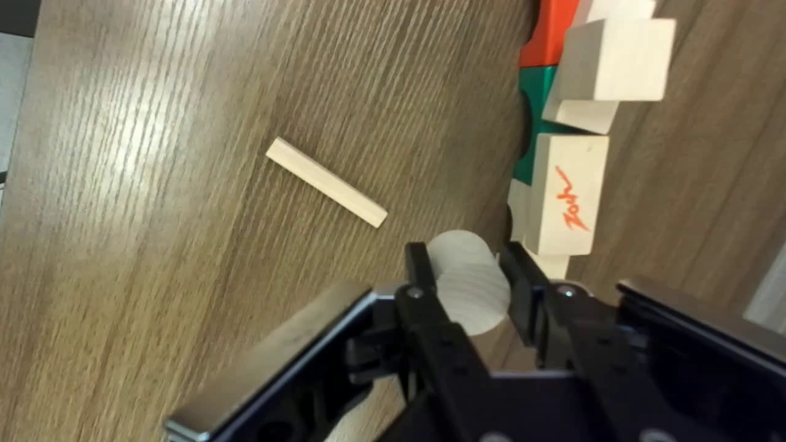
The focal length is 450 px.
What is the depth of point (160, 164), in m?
0.233
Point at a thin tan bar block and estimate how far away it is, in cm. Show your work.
Location: (325, 182)
Opposite edges: (270, 145), (383, 220)
Span in the image = √((383 - 270)² + (220 - 145)²) = 136 px
True span ≈ 7.1 cm
Depth = focal length · true span / span in the image = 450 · 7.1 / 136 = 23.5 cm
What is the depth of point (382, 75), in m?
0.240
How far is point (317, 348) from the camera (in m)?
0.102
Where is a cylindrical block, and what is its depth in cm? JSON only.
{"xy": [473, 298], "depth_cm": 15.9}
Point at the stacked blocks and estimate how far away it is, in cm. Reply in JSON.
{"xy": [568, 193], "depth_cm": 21.9}
